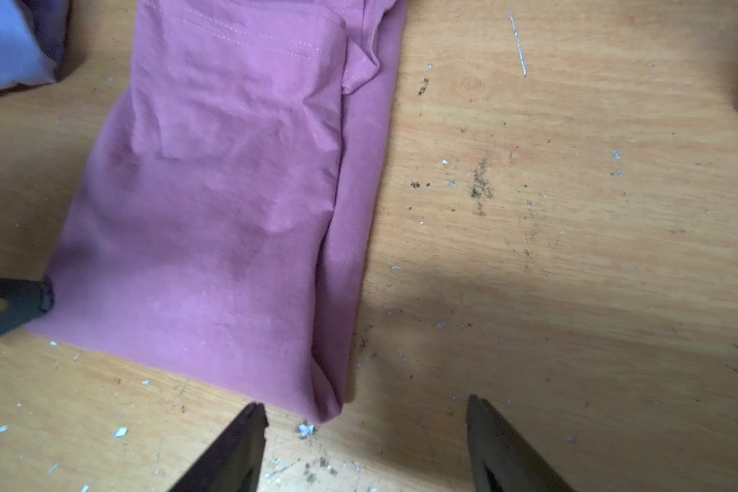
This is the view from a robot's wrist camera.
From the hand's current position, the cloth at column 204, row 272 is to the left.
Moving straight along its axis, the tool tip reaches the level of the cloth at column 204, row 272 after 58 mm.
